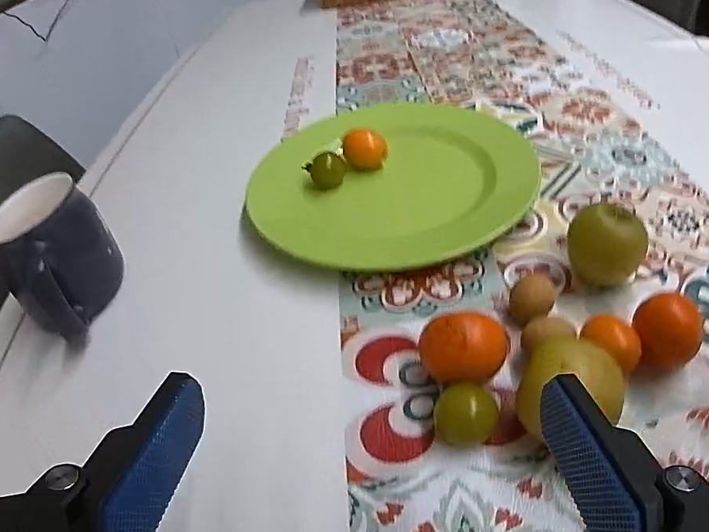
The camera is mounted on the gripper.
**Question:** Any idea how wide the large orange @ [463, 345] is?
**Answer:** 4.2 cm

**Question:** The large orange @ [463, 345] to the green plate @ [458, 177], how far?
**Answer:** 18.3 cm

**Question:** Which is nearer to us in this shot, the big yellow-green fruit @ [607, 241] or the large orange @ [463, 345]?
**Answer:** The large orange

